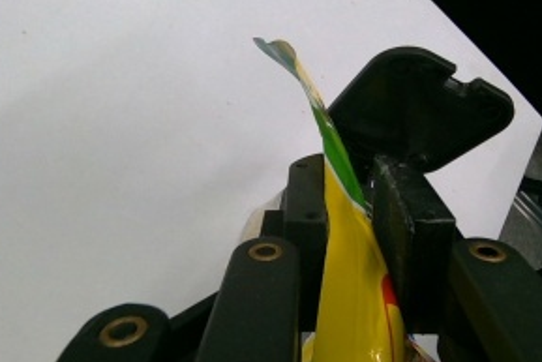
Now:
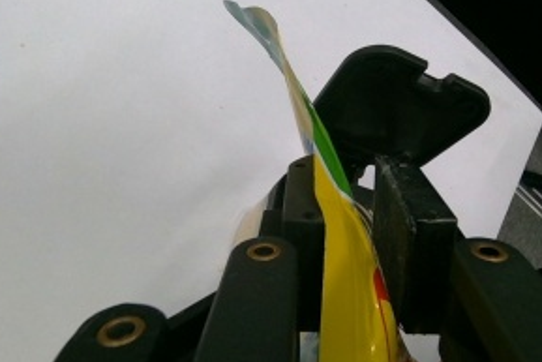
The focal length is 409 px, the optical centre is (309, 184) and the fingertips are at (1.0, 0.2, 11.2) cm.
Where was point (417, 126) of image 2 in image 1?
[433, 129]
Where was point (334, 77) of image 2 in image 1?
[358, 78]
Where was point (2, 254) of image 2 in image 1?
[1, 251]
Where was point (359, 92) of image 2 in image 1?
[380, 94]
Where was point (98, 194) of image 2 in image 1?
[101, 190]
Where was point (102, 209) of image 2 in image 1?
[104, 205]
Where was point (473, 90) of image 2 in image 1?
[499, 96]
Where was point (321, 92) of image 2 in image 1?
[342, 93]
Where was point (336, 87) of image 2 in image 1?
[359, 88]
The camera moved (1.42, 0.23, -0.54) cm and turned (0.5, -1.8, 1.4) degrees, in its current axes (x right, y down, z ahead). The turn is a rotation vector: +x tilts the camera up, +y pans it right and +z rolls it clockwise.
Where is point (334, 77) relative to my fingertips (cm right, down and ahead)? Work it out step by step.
Match in image 1: (358, 78)
Lens distortion: small
Without the rotation = (358, 78) rotated by (-0.5, 1.8, -1.4) degrees = (368, 80)
Parallax in x = 368 − 334 = 34 px
Pixels from centre = 368 − 309 = 59 px
Depth = (focal length × move right − pixels from centre × move ahead) ÷ parallax = (409 × 1.42 − 59 × (-0.54)) ÷ 34 = (580.78 − (-31.86)) ÷ 34 = 612.64 ÷ 34 = 18.0 cm
Right of the camera = (x − centre x) × depth ÷ focal length = (334 − 309) × 18.0 ÷ 409 = 1.1 cm
Down from the camera = (y − centre y) × depth ÷ focal length = (77 − 184) × 18.0 ÷ 409 = -4.7 cm
From the fingertips = (right, down, depth) − fingertips = (1.1, -4.7, 18.0) − (1.0, 0.2, 11.2) = (0.1, -4.9, 6.8) cm
Would closing now pinch that exact spot? no
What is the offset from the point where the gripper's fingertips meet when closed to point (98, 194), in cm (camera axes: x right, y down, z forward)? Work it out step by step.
Match in image 1: (101, 190)
Lens distortion: small
Without the rotation = (101, 190) rotated by (-0.5, 1.8, -1.4) degrees = (117, 198)
Parallax in x = 117 − 98 = 19 px
Pixels from centre = 117 − 309 = -192 px
Depth = (focal length × move right − pixels from centre × move ahead) ÷ parallax = (409 × 1.42 − (-192) × (-0.54)) ÷ 19 = (580.78 − 103.68) ÷ 19 = 477.1 ÷ 19 = 25.1 cm
Right of the camera ≈ -13.1 cm
Down from the camera ≈ 0.6 cm
From the fingertips = (right, down, depth) − fingertips = (-13.1, 0.6, 25.1) − (1.0, 0.2, 11.2) = (-14.1, 0.4, 13.9) cm
Would closing now pinch that exact spot? no
